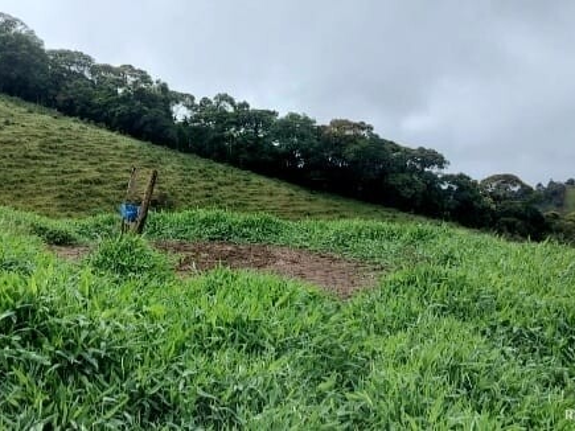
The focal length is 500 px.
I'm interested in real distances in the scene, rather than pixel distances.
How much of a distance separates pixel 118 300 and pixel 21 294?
84cm

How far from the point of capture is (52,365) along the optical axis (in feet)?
8.85

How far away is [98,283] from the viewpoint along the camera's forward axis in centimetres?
400

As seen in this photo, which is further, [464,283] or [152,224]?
[152,224]

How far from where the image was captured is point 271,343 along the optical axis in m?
4.00

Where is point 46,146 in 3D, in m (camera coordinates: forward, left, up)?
(38.98, 19.91, 5.78)

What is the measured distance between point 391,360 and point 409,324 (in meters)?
1.18

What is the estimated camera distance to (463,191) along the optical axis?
177 ft

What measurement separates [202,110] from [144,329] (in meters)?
59.1

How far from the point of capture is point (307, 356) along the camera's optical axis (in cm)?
385

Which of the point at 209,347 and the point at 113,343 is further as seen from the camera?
the point at 209,347

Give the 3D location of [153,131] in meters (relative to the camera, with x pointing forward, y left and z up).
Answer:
(53.46, 14.73, 9.27)

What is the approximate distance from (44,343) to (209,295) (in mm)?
2201

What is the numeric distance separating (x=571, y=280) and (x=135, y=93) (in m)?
57.2

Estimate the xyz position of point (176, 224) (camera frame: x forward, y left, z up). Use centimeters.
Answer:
(1166, 266, -20)

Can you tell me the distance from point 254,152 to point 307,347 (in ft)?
169

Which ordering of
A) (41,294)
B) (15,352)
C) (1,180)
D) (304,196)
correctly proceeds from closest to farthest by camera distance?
(15,352), (41,294), (1,180), (304,196)

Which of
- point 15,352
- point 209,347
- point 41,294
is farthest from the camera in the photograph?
point 209,347

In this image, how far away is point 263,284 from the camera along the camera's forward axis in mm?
5370

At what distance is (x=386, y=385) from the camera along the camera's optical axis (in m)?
3.50

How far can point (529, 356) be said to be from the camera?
4793 millimetres

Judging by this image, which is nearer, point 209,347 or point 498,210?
point 209,347

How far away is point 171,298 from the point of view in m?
4.45
